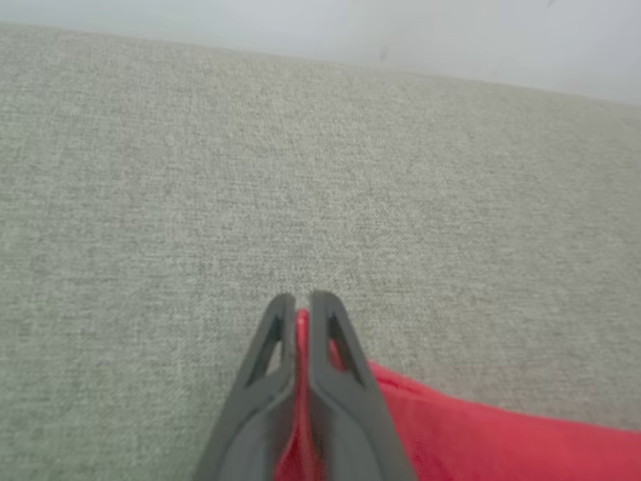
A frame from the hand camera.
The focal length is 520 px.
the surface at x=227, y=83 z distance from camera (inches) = 8.6
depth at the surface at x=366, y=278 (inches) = 6.1
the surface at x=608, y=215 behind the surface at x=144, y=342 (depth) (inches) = 3.9
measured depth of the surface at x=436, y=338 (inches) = 5.7
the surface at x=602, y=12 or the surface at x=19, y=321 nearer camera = surface at x=19, y=321
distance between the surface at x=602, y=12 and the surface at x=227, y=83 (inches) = 14.2
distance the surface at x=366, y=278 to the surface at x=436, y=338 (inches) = 1.1
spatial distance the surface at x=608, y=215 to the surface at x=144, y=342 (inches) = 7.7
